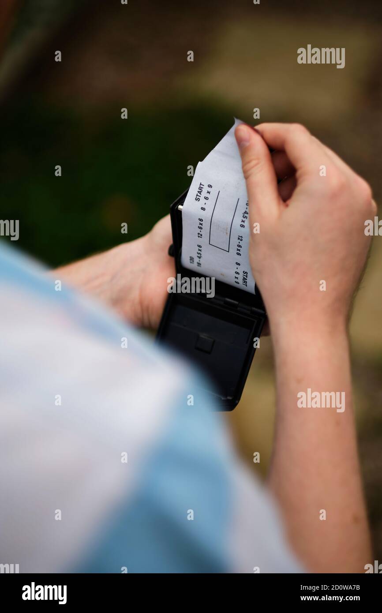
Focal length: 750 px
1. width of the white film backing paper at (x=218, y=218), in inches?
around 2.0 inches
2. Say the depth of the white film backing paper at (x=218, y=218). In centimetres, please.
around 58.2 centimetres
